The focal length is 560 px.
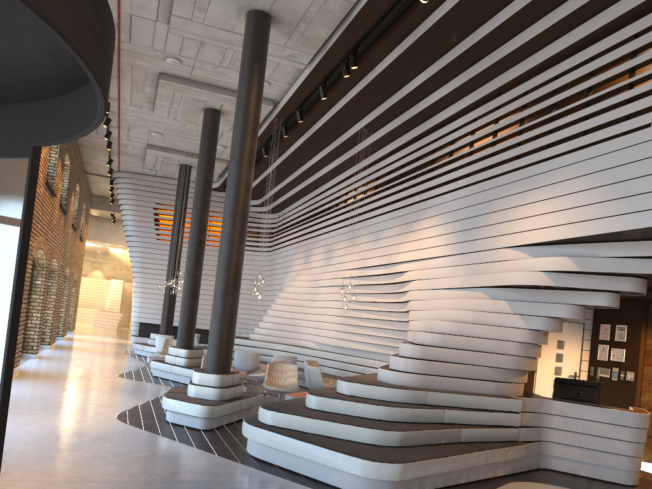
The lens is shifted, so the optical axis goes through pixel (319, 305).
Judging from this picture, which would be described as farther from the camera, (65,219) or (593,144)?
(65,219)

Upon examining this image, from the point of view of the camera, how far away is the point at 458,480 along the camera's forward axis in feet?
19.9

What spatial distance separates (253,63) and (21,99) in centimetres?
532

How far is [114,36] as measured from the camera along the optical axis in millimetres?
2484

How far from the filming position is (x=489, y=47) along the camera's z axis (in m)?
7.69

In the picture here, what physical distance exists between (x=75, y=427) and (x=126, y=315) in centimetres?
3254

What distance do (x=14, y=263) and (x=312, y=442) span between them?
3340mm

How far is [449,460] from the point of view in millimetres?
5763

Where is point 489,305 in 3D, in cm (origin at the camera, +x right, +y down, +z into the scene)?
(231, 1, 765)

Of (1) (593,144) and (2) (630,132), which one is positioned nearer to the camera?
(2) (630,132)

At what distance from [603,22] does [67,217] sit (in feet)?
48.0

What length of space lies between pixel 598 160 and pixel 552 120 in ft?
3.85

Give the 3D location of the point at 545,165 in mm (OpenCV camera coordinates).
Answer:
(2851, -1762, 7065)

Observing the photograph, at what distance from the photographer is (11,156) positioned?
11.4 feet

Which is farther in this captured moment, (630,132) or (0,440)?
(630,132)

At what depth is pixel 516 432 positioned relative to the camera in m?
7.01

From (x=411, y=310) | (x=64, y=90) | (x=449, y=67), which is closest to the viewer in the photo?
(x=64, y=90)

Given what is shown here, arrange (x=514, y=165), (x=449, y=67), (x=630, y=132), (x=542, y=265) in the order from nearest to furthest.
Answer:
(x=630, y=132) < (x=542, y=265) < (x=514, y=165) < (x=449, y=67)

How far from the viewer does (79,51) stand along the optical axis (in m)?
2.02

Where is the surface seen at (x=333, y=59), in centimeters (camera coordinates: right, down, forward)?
(24, -407, 931)

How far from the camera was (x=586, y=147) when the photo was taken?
6577mm

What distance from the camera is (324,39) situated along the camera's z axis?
8807 millimetres

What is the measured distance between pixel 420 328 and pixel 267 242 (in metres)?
12.9
